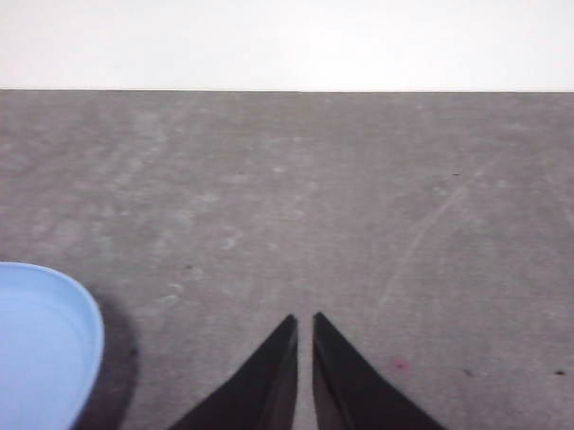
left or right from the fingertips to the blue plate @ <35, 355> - left
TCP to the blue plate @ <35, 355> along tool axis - 11 centimetres
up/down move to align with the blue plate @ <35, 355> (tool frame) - down: 9 centimetres
